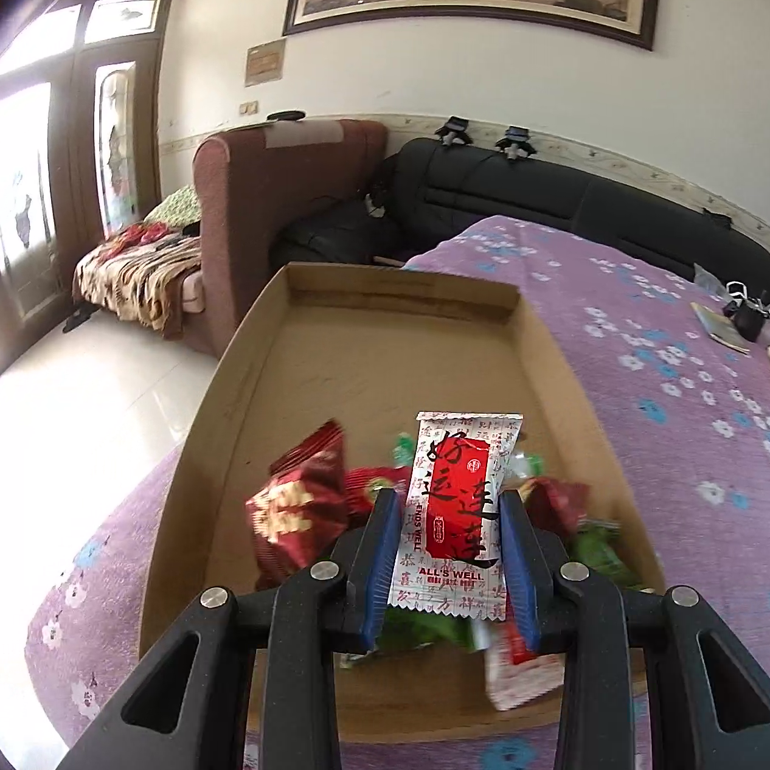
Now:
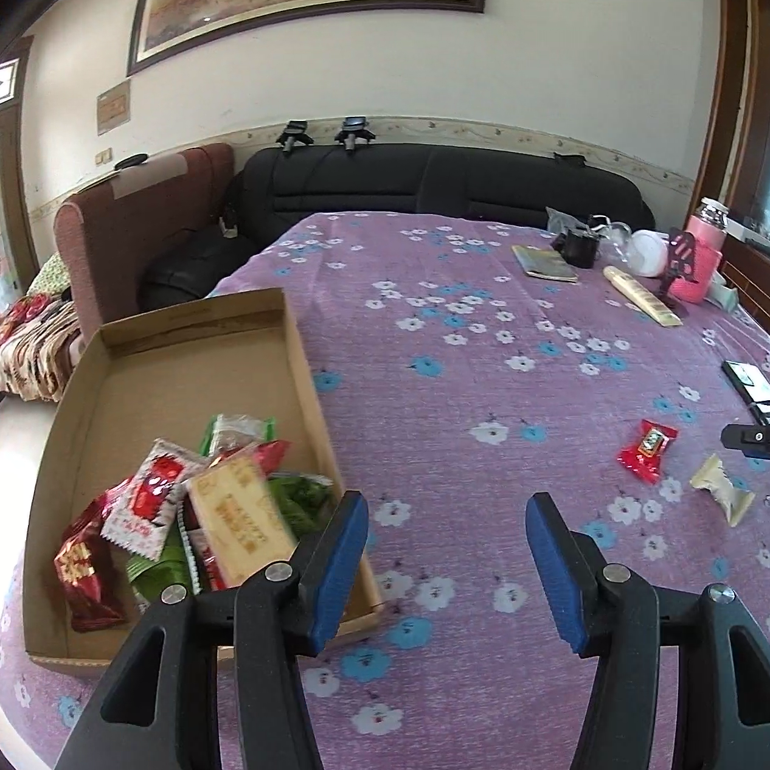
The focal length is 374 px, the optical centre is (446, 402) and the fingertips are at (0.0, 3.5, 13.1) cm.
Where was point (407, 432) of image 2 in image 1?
[649, 477]
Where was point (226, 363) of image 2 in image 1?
[449, 351]
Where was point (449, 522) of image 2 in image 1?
[688, 575]
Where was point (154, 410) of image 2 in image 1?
[353, 381]
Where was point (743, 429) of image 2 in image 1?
out of view
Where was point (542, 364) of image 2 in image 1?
[738, 433]
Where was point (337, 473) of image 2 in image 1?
[639, 517]
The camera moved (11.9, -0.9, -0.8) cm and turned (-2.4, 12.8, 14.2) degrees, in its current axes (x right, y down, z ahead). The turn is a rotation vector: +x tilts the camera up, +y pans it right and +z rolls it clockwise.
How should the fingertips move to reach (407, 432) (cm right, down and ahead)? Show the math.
In image 1: (649, 477)
Lens distortion: too large to triangulate
Depth by eye ≈ 26.0 cm
Right of the camera = (x - centre x) × depth / focal length = (407 - 446) × 26.0 / 374 = -2.7 cm
Down from the camera = (y - centre y) × depth / focal length = (432 - 402) × 26.0 / 374 = 2.1 cm
From the fingertips = (right, down, depth) - fingertips = (-2.7, 2.1, 26.0) - (0.0, 3.5, 13.1) = (-2.7, -1.4, 12.9) cm
Is that point where the fingertips would close? no
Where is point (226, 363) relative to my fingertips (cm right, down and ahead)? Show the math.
In image 1: (449, 351)
Lens distortion: too large to triangulate
Depth by eye ≈ 28.0 cm
Right of the camera ≈ -18.8 cm
Down from the camera ≈ -3.3 cm
From the fingertips = (right, down, depth) - fingertips = (-18.8, -3.3, 28.0) - (0.0, 3.5, 13.1) = (-18.8, -6.8, 14.9) cm
Is that point where the fingertips would close? no
